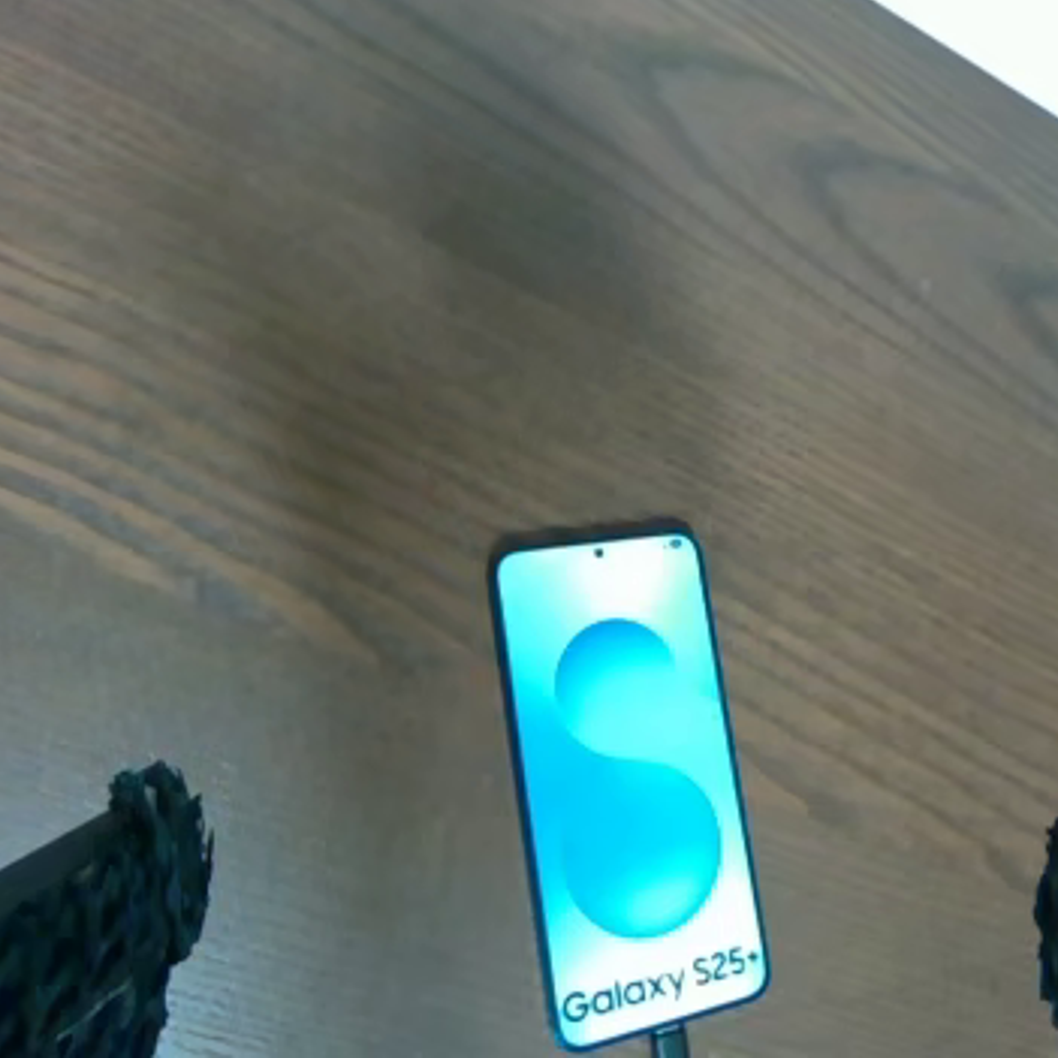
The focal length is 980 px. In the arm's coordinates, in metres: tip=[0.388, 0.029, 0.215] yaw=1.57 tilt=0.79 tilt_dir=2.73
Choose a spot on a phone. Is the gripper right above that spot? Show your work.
Phone: pixel (652, 938)
Going straight down, the gripper lands at: (342, 793)
Offset right in the image ≈ 0.097 m
Offset up in the image ≈ -0.044 m
Image right, in the arm's axes = (cos(yaw), sin(yaw)) = (cos(1.57), sin(1.57)) = (0.001, 1.000)
Image up, in the arm's axes = (-sin(yaw), cos(yaw)) = (-1.000, 0.001)
Move = offset right × image right + offset up × image up = 0.097 × (0.001, 1.000) + (-0.044) × (-1.000, 0.001) = (0.044, 0.097) m
Goal = tip + move = (0.388, 0.029) + (0.044, 0.097) = (0.432, 0.126) m
Distance to move = √(0.044² + 0.097²) = 0.107 m
Lined up (within 0.02 m)? 0.107 ≥ 0.02, so no
